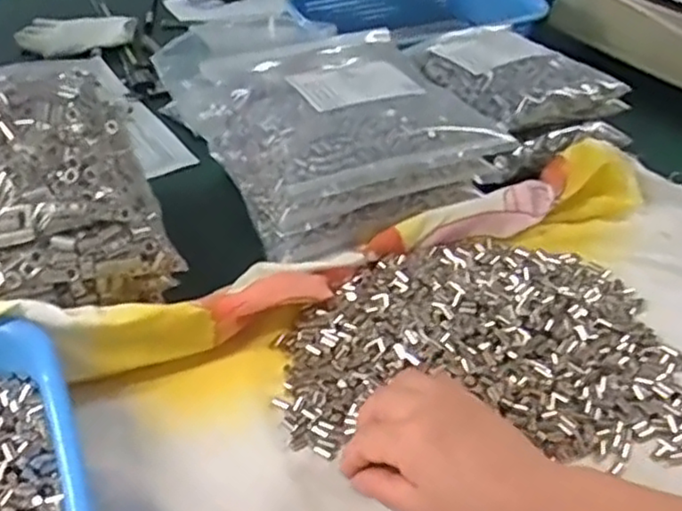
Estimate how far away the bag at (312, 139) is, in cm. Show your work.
Edge pixels: (194, 134), (512, 136)
Physical size ≈ 29.3 cm
Size in pixels = √((512 − 194)² + (136 − 134)²) = 318 px
Focal length ≈ 680 px
Depth = focal length × physical size / size in pixels = 680 × 29.3 / 318 = 62.7 cm
